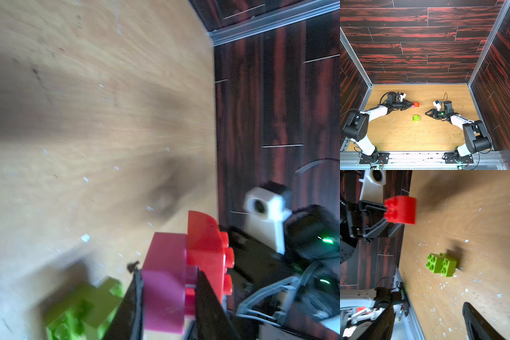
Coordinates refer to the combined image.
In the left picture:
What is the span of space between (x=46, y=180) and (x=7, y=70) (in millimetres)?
82

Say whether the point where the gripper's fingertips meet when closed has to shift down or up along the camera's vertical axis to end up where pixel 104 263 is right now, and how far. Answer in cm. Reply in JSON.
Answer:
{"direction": "down", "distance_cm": 5.1}

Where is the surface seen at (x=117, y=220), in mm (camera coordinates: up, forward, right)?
(-60, 240, -66)

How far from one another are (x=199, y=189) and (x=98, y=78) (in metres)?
0.394

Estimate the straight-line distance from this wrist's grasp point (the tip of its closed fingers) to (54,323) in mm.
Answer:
130

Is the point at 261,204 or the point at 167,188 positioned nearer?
the point at 261,204

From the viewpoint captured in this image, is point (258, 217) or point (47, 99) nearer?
point (47, 99)

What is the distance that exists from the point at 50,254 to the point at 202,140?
466 mm

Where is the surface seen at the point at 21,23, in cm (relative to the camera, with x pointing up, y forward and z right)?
(10.6, 14.6, -11.5)

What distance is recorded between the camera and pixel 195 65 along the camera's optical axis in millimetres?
500

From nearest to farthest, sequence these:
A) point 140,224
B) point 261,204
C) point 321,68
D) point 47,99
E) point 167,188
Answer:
1. point 47,99
2. point 261,204
3. point 140,224
4. point 167,188
5. point 321,68

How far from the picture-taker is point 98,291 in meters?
0.181

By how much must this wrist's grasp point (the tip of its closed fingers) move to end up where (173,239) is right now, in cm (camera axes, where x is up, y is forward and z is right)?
(1.3, 2.0, 0.4)

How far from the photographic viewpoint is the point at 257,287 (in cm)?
23.8

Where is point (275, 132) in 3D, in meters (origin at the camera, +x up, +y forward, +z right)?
(0.119, 0.650, 0.352)

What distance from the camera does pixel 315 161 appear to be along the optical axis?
609mm

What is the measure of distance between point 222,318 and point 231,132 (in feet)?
2.303

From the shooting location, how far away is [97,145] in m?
0.211

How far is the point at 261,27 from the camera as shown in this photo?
0.623 metres

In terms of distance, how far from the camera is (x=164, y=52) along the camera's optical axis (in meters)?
0.355

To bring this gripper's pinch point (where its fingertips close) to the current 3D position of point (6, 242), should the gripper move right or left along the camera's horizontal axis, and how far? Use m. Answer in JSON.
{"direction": "left", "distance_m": 0.118}

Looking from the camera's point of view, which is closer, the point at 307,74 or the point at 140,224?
the point at 140,224

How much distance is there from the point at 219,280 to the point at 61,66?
0.212 meters

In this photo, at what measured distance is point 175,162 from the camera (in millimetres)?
397

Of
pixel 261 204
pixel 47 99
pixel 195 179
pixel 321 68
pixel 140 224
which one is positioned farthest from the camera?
pixel 321 68

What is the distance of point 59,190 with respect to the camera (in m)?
0.172

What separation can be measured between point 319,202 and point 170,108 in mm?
571
